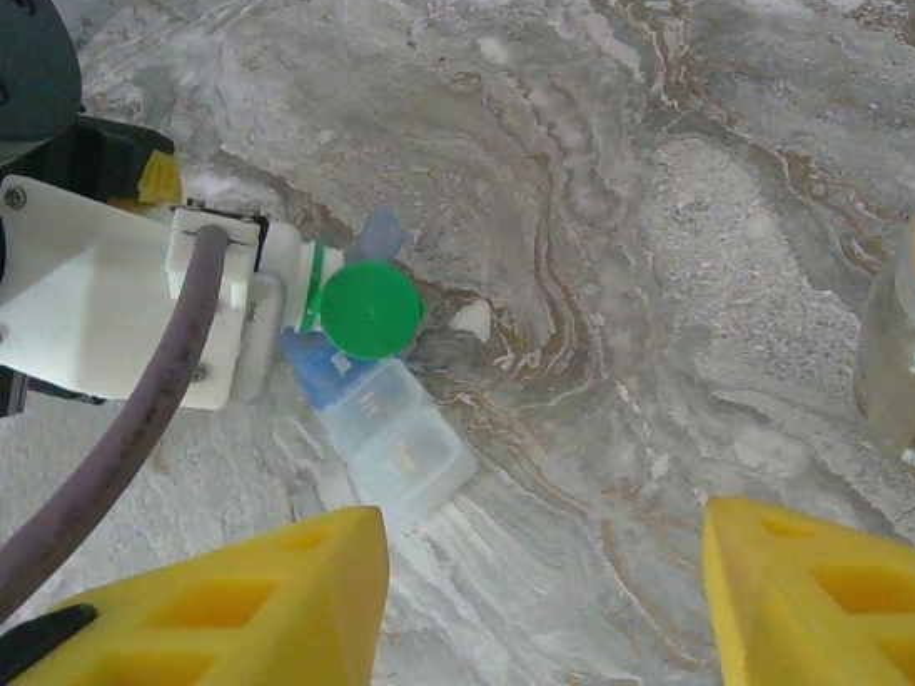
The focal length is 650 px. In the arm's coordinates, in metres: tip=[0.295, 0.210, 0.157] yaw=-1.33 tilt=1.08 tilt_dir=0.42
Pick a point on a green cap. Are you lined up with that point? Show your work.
Green cap: pixel (371, 309)
Spot straight below the gripper: (688, 639)
Gap right in the image ~ -0.091 m
Gap up in the image ~ 0.106 m
Image right, in the arm's axes = (cos(yaw), sin(yaw)) = (cos(-1.33), sin(-1.33)) = (0.238, -0.971)
Image up, in the arm's axes = (-sin(yaw), cos(yaw)) = (0.971, 0.238)
Move = gap right * image right + gap up * image up = -0.091 * (0.238, -0.971) + 0.106 * (0.971, 0.238) = (0.081, 0.114) m
New position = tip + move = (0.295, 0.210) + (0.081, 0.114) = (0.376, 0.324) m
Distance to move = sqrt(0.081**2 + 0.114**2) = 0.140 m
Lined up (within 0.02 m)? 0.140 >= 0.02, so no
